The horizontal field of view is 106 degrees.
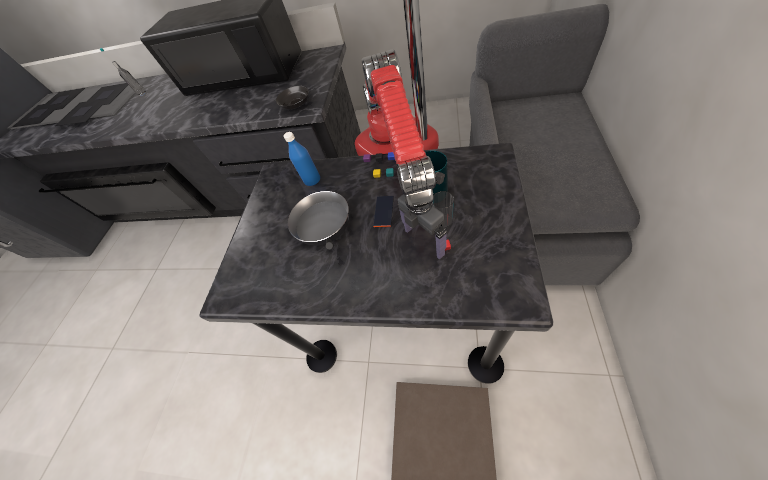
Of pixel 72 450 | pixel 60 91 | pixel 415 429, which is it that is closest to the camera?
pixel 415 429

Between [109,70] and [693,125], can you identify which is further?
[109,70]

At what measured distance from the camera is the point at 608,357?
1.455 metres

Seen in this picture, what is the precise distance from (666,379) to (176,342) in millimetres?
2594

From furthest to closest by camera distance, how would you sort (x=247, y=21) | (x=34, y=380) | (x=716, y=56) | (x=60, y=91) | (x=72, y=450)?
(x=60, y=91), (x=34, y=380), (x=72, y=450), (x=247, y=21), (x=716, y=56)

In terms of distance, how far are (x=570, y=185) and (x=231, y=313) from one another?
1.520 m

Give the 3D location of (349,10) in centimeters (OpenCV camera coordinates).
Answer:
(-27.0, -179.5, 229.3)

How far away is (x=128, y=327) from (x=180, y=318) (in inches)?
15.84

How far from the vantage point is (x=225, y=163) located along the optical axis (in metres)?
1.787

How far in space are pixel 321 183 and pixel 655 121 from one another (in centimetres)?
133.4

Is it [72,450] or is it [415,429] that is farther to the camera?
[72,450]

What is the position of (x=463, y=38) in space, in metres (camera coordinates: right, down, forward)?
(0.648, -1.643, 2.391)

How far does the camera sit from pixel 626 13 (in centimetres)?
130.5

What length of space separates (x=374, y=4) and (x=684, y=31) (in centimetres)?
198.8

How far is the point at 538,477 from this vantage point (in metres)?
1.264

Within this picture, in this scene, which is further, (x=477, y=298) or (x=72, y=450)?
(x=72, y=450)

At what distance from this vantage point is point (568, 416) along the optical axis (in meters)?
1.358

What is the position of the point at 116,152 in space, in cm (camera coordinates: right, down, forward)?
(-178.9, -58.5, 196.1)

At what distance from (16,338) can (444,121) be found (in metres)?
3.804

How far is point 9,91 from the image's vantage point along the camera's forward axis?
2.078m

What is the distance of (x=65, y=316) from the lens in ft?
7.316

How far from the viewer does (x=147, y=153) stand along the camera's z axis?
1.945 metres

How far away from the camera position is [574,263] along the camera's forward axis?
142.9 cm
